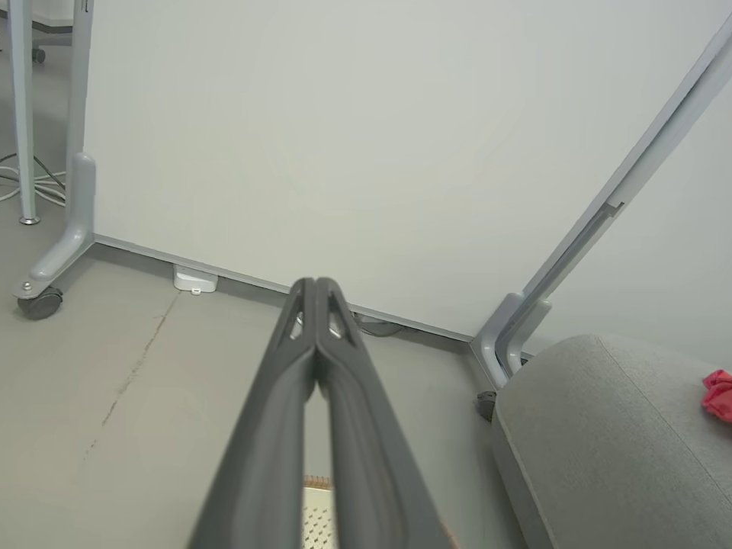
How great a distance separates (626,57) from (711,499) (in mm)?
655

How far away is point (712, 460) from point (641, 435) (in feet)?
0.230

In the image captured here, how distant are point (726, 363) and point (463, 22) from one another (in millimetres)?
1233

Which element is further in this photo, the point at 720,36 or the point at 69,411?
the point at 720,36

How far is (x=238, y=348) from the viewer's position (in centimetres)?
74.4

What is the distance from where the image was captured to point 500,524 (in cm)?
68.2

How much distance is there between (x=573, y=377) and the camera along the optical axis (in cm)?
61.8

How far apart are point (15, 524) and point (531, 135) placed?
3.142 feet

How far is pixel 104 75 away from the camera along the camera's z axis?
0.563m

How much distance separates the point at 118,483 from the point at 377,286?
23.46 inches

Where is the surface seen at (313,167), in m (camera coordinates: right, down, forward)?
(-0.098, -0.203, 0.695)

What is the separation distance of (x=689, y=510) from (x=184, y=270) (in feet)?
2.902

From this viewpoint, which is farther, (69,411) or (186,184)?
(186,184)

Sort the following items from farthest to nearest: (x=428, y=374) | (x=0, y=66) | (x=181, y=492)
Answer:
(x=0, y=66) > (x=428, y=374) > (x=181, y=492)

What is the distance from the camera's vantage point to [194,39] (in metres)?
0.554

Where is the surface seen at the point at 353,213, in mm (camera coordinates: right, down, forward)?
(-25, -125, 758)

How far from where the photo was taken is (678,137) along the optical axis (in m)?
0.743

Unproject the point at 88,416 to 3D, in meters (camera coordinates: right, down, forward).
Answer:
(-0.414, 0.214, 0.515)

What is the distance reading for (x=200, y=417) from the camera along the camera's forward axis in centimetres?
59.4

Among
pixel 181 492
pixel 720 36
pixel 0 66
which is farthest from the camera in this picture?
pixel 0 66

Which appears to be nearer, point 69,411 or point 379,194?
point 69,411

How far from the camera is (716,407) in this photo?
0.496m

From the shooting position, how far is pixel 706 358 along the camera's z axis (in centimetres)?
112.9
